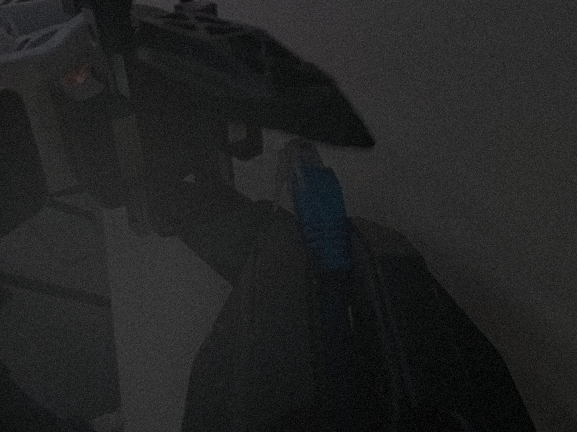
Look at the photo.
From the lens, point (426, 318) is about 68 mm away.
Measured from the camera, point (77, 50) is 165 mm away.
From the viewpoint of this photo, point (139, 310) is 281 mm away.
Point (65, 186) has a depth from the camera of 182 mm.
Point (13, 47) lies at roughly 176 mm from the camera.
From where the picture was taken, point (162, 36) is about 145 mm away.
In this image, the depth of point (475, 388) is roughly 63 mm.
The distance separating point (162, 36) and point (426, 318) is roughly 110 mm.
